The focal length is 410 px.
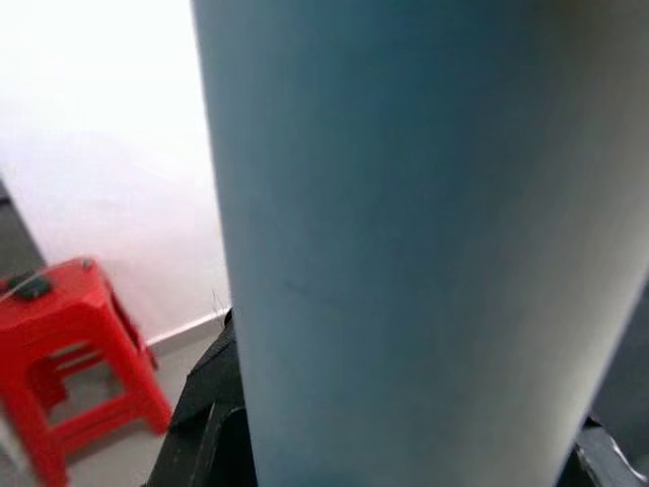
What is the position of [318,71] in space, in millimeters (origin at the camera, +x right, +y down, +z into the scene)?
(-1, -16, 39)

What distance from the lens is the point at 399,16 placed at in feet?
0.12

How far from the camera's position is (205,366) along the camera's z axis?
7.4cm

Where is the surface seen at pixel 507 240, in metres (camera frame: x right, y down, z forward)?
(0.019, 0.000, 0.042)

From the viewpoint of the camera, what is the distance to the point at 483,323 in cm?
4.6

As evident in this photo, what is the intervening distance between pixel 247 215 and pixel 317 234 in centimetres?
1.1

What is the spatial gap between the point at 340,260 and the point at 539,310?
2.4 centimetres

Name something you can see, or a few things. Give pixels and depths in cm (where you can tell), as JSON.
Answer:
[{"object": "red stool", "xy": [72, 356]}, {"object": "leg", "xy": [425, 245], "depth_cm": 4.3}]

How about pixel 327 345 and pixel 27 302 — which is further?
pixel 27 302

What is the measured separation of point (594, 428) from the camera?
0.215 ft

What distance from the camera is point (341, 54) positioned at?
0.04 m

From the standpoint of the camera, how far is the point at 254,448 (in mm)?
64

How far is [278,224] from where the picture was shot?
4.8 cm

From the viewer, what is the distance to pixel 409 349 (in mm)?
48

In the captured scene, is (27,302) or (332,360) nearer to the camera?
(332,360)

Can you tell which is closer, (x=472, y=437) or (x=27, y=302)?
(x=472, y=437)
